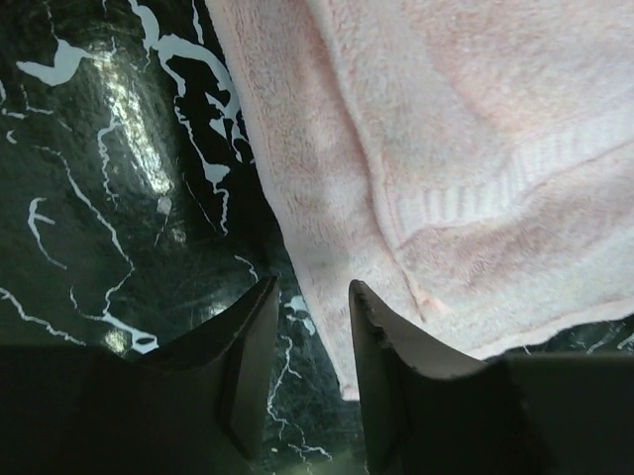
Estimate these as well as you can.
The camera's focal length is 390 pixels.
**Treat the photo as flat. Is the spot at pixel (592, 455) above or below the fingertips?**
below

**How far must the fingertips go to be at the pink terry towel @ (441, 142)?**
about 72 millimeters

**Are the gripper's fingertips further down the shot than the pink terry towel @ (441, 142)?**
yes

